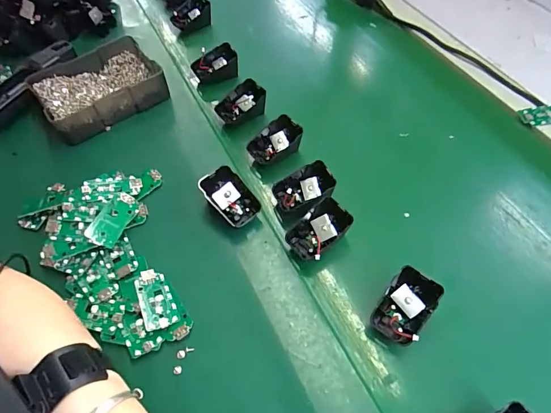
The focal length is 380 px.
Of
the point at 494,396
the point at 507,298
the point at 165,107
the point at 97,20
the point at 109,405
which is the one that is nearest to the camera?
the point at 109,405

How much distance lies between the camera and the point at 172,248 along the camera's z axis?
1.385ft

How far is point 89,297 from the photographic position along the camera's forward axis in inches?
15.02

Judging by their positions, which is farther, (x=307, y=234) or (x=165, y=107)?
(x=165, y=107)

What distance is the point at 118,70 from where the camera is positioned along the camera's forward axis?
57.2 centimetres

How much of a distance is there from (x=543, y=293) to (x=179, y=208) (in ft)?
1.332

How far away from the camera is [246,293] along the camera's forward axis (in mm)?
391

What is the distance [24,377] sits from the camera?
26.0cm

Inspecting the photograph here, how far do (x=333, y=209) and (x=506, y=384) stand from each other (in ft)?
0.743

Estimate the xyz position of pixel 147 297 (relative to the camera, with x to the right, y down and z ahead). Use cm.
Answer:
(-12.8, 9.1, 38.0)

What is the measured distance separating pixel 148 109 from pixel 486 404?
20.49 inches

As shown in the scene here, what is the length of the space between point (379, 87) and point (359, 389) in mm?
543

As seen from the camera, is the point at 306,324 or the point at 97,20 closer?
the point at 306,324

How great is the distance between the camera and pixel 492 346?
36.5cm

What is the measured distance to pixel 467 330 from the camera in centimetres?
37.6

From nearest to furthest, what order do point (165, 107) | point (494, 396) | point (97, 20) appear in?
point (494, 396) < point (165, 107) < point (97, 20)

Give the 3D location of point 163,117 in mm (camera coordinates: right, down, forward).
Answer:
(-158, -126, 535)

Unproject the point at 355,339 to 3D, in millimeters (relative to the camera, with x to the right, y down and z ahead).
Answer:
(79, 132, 376)

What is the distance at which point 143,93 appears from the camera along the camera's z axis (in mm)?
522

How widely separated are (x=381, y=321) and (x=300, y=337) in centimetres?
8.0

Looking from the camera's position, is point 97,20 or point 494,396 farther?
point 97,20

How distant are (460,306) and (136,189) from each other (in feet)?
1.262

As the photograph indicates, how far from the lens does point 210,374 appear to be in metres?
0.351
